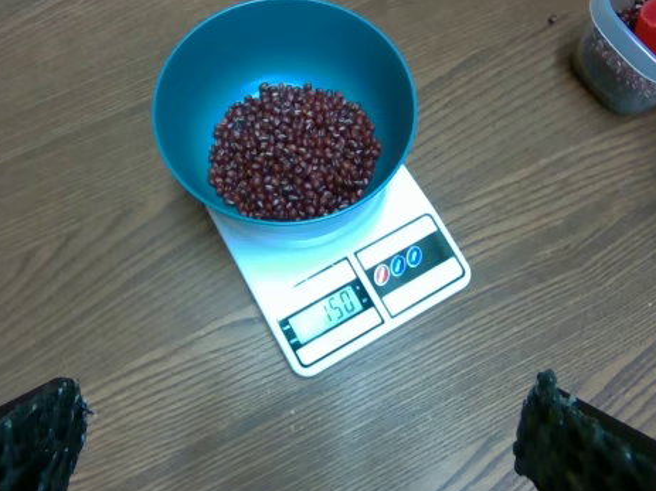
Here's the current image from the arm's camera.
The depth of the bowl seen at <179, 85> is 30.8 cm.
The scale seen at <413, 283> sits 34.6 cm from the camera.
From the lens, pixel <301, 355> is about 32.6 cm away.
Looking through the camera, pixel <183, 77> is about 30.9 cm away.
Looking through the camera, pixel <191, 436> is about 32.1 cm away.
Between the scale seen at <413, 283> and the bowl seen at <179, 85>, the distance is 21.7 cm.
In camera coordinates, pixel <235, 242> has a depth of 34.3 cm.
